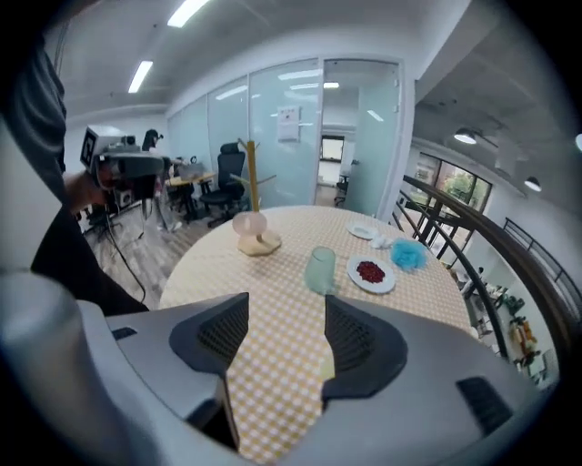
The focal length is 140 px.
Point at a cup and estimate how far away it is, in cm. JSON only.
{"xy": [320, 269], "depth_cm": 30.1}
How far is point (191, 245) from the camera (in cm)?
162.3
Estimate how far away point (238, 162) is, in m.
1.770
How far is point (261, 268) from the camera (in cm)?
38.6
